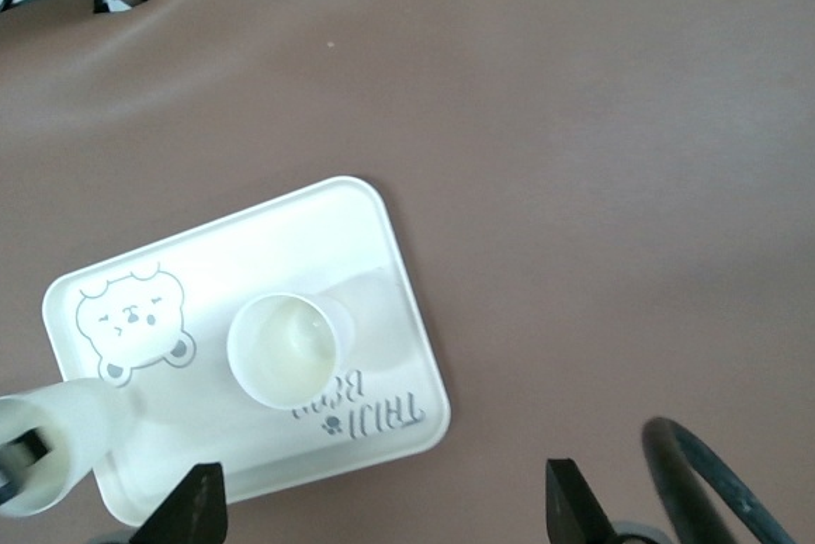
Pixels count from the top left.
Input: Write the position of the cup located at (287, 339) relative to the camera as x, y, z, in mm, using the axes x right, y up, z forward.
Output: (-107, -55, 437)
